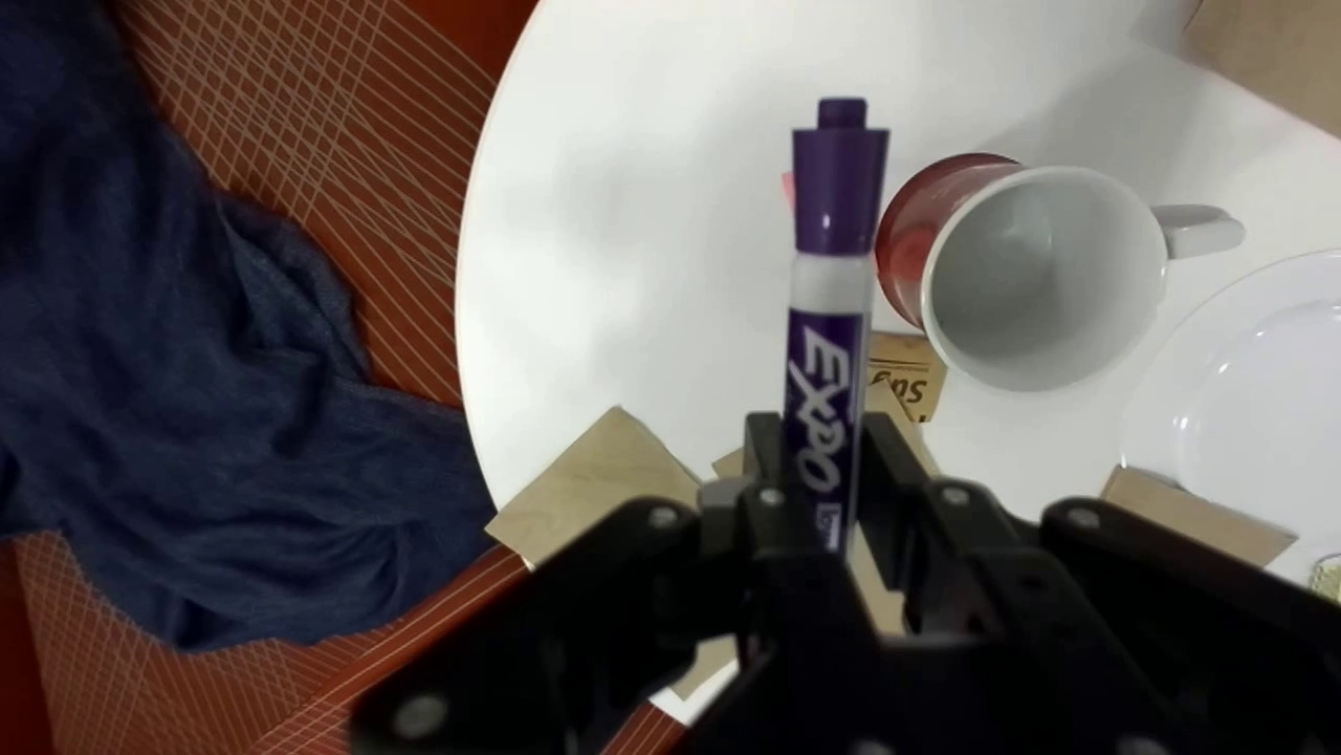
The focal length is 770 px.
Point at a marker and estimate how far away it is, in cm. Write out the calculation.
Position in the image: (834, 209)
Opposite edges: (788, 325), (869, 328)
Span in pixels = √((869 − 788)² + (328 − 325)²) = 81 px
True span ≈ 1.5 cm
Depth = focal length × true span ÷ span in pixels = 770 × 1.5 ÷ 81 = 14.3 cm
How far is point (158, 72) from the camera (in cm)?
59.7
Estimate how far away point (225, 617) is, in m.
0.730
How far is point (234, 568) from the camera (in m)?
0.690
